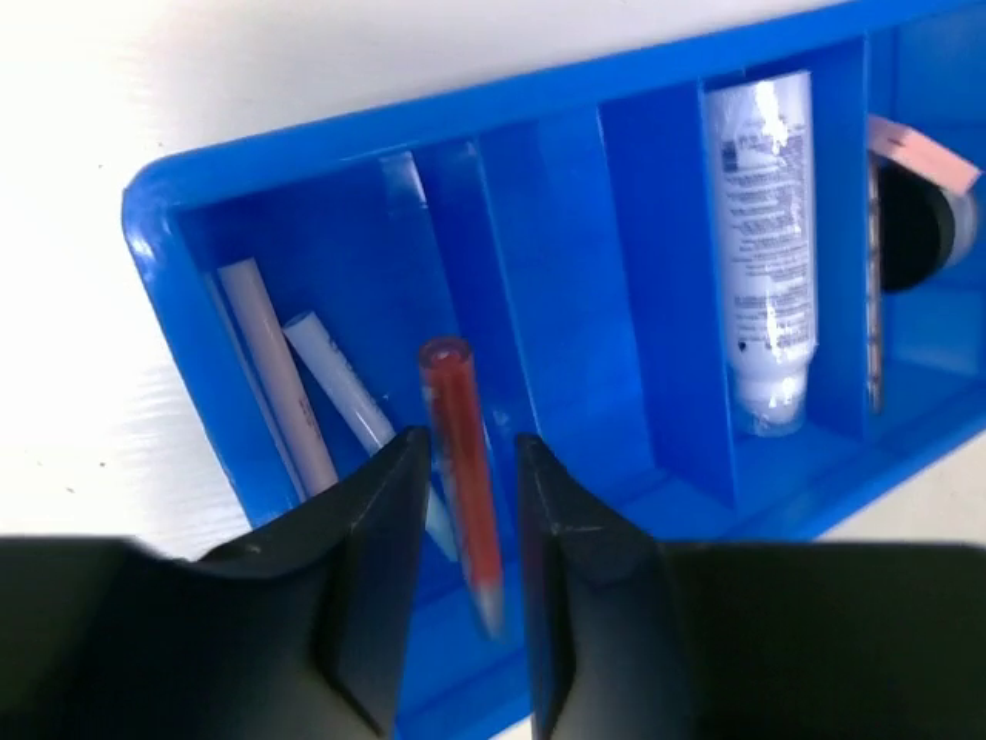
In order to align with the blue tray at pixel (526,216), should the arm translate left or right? right
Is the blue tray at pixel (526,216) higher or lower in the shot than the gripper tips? higher
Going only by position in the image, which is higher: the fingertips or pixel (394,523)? the fingertips
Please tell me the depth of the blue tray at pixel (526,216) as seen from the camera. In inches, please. 9.6
